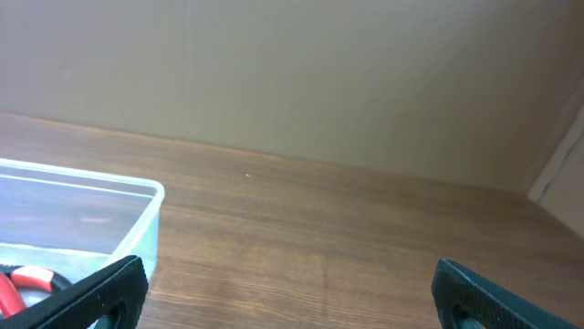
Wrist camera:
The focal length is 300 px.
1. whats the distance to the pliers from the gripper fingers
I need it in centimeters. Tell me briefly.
Straight-line range from the fingertips to the pliers: 30.0 centimeters.
